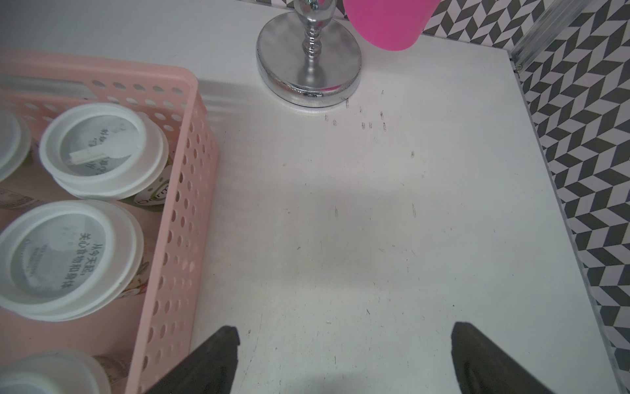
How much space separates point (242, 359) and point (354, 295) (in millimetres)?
119

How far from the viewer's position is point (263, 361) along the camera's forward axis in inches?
7.93

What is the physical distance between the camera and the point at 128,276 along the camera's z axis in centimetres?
14.6

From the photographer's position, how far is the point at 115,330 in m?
0.186

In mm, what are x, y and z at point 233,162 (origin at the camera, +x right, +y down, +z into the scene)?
(-113, -47, 258)

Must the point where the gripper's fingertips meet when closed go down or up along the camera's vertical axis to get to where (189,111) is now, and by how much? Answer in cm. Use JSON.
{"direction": "up", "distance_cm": 12.2}

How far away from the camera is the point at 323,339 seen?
0.216m

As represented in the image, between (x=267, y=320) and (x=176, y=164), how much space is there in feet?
0.493

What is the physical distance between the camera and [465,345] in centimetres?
8.1

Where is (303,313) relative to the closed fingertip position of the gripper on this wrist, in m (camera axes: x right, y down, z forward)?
(-0.031, 0.050, 0.126)

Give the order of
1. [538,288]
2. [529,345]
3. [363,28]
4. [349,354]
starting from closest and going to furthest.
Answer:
1. [363,28]
2. [349,354]
3. [529,345]
4. [538,288]

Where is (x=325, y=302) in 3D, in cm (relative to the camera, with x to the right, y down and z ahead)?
(-0.4, 9.3, 22.7)

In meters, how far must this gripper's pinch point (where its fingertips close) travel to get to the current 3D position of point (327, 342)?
0.142

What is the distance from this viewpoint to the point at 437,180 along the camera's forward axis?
0.303 meters

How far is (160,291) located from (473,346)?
0.173 metres

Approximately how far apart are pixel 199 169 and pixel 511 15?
0.565 m

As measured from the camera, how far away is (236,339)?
0.309 ft

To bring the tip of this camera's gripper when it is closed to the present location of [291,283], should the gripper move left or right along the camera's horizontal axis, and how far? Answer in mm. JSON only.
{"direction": "left", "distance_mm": 44}

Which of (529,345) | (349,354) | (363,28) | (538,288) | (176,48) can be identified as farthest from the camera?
(176,48)

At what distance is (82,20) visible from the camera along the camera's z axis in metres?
0.287

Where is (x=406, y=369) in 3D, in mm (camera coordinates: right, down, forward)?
(77, 153, 220)

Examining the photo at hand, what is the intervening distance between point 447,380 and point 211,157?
12.68 inches

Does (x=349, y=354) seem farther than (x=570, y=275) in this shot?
No

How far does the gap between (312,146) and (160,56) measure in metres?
0.230

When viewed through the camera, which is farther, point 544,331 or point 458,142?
point 458,142

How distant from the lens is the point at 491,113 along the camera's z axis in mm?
365

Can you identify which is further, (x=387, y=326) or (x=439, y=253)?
(x=439, y=253)
